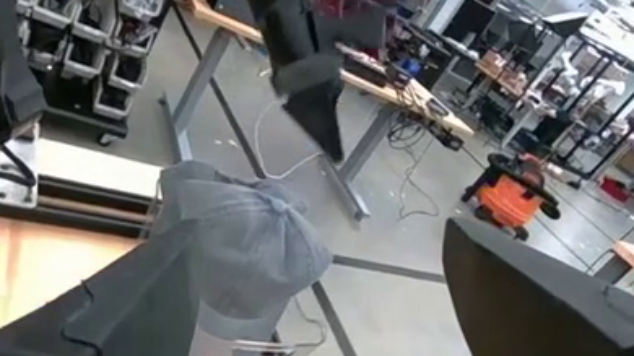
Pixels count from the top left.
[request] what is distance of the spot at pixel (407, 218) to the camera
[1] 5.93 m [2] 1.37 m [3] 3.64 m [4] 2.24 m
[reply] [3] 3.64 m
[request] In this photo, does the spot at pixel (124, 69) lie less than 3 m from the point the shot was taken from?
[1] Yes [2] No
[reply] [1] Yes
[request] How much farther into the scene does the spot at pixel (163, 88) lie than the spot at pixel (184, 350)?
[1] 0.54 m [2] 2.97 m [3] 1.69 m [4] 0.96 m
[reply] [2] 2.97 m
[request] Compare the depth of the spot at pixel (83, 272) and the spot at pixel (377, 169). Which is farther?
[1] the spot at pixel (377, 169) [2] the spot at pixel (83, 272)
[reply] [1] the spot at pixel (377, 169)
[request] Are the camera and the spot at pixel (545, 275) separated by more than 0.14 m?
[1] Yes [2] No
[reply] [2] No
